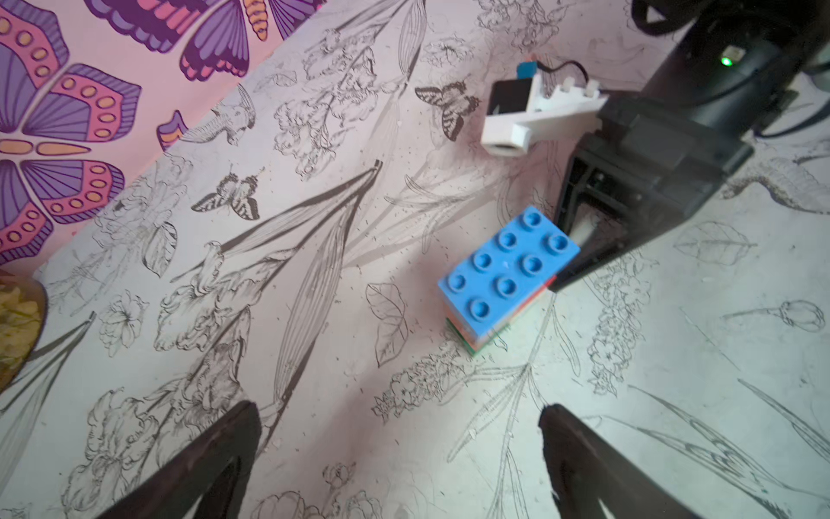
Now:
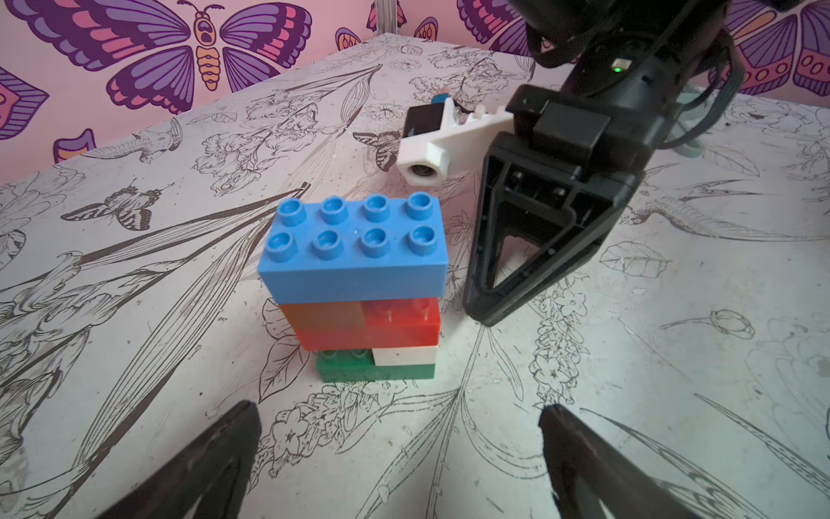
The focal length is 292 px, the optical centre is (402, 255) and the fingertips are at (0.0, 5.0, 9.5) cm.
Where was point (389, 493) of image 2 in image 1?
[476, 433]
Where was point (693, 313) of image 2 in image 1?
[763, 303]
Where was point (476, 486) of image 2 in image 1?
[539, 434]
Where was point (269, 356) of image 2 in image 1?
[378, 332]
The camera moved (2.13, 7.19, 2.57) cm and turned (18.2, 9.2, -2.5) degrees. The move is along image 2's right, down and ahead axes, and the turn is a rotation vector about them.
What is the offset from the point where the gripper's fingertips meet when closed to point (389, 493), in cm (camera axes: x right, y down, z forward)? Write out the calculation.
Match in image 1: (476, 433)
Lens distortion: small
Corrected for the turn = (476, 433) rotated by (-18.2, -9.2, 2.5) degrees = (430, 591)
Parallax in y = 591 - 493 = 98 px
Pixels from centre = 591 - 255 = 336 px
Depth = (focal length * move down - pixels from centre * move ahead) / parallax = (292 * 7.19 - 336 * 2.57) / 98 = (2099.48 - 863.52) / 98 = 1235.96 / 98 = 12.6 cm
Right of the camera ≈ -0.5 cm
Down from the camera ≈ 9.6 cm
From the fingertips = (right, down, depth) - fingertips = (-0.5, 9.6, 12.6) - (0.0, 5.0, 9.5) = (-0.5, 4.6, 3.1) cm
Between the fingers? no
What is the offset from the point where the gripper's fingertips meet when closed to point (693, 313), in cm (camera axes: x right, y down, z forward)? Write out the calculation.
Match in image 1: (763, 303)
Lens distortion: small
Corrected for the turn = (763, 303) rotated by (-18.2, -9.2, 2.5) degrees = (689, 404)
Parallax in y = 404 - 313 = 91 px
Pixels from centre = 404 - 255 = 149 px
Depth = (focal length * move down - pixels from centre * move ahead) / parallax = (292 * 7.19 - 149 * 2.57) / 91 = (2099.48 - 382.93) / 91 = 1716.55 / 91 = 18.9 cm
Right of the camera ≈ 19.0 cm
Down from the camera ≈ 3.5 cm
From the fingertips = (right, down, depth) - fingertips = (19.0, 3.5, 18.9) - (0.0, 5.0, 9.5) = (19.0, -1.5, 9.4) cm
Between the fingers? no
